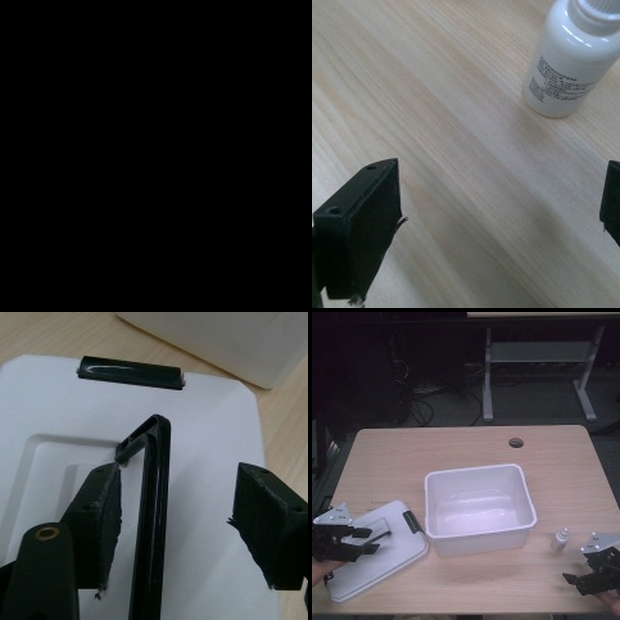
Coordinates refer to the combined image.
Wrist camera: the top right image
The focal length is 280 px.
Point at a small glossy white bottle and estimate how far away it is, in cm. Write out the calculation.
Location: (577, 58)
Edges: (540, 40), (613, 65)
Span in pixels = √((613 − 540)² + (65 − 40)²) = 77 px
True span ≈ 2.8 cm
Distance = focal length × true span / span in pixels = 280 × 2.8 / 77 = 10.2 cm
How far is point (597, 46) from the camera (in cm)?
9.4
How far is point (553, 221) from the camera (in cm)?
12.7
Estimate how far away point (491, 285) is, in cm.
11.8
